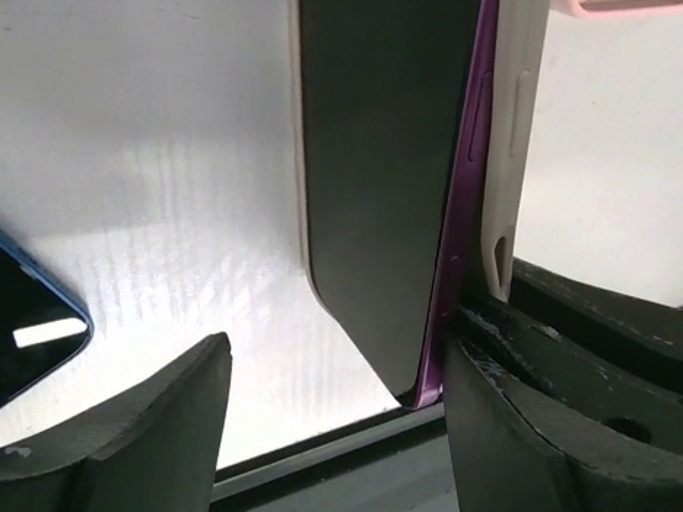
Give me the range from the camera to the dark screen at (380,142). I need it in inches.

5in or so.

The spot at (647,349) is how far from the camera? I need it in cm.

Its depth is about 11cm.

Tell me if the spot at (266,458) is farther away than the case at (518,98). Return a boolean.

True

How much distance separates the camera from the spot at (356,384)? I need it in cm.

It's about 26cm away.

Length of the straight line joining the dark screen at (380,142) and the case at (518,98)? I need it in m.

That's roughly 0.04m.

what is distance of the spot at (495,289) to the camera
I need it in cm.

It's 13cm away.

